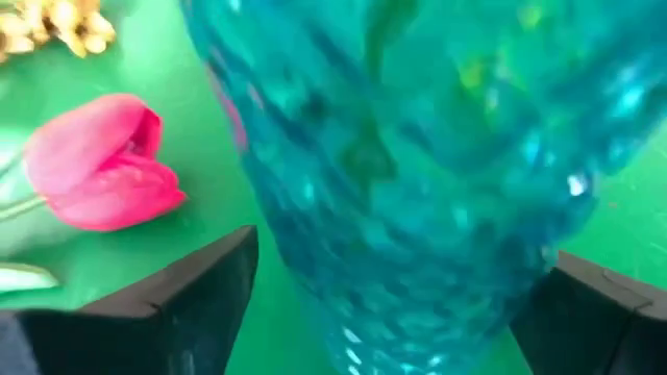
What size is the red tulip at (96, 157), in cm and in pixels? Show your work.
Physical size ≈ 4.5 cm
Endpoints: (80, 107), (120, 228)
Size in pixels = √((120 − 80)² + (228 − 107)²) = 127 px
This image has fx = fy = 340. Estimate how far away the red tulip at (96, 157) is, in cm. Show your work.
Depth = focal length × physical size / size in pixels = 340 × 4.5 / 127 = 12.0 cm
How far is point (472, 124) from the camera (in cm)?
4.9
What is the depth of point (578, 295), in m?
0.068
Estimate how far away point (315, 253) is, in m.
0.071
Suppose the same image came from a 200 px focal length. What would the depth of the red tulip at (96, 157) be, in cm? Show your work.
Depth = focal length × physical size / size in pixels = 200 × 4.5 / 127 = 7.1 cm
